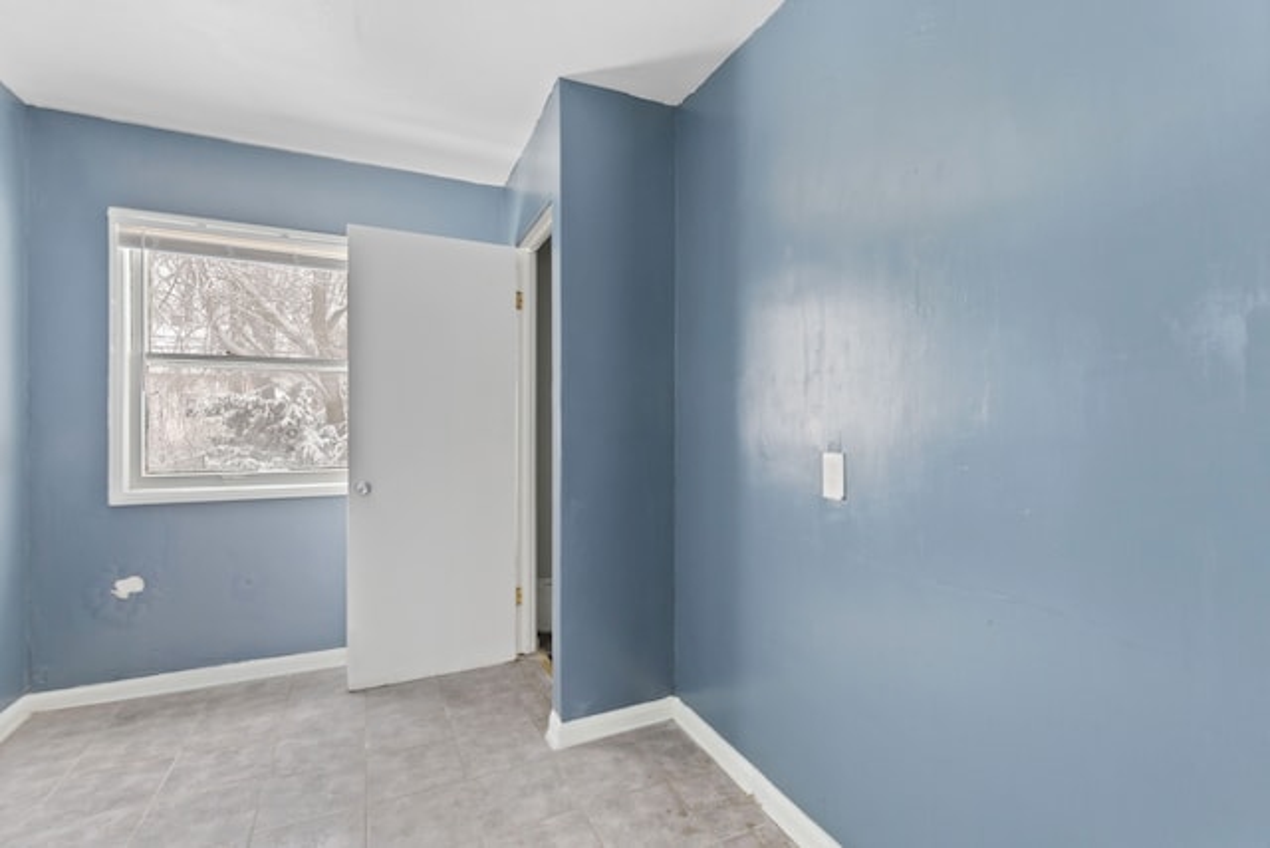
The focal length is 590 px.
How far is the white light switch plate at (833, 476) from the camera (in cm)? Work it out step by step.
Endpoints: (833, 451), (833, 501)
Real size ≈ 13.7 cm
Size in the image = 501 − 451 = 50 px
Depth = focal length × real size / size in the image = 590 × 13.7 / 50 = 161.7 cm
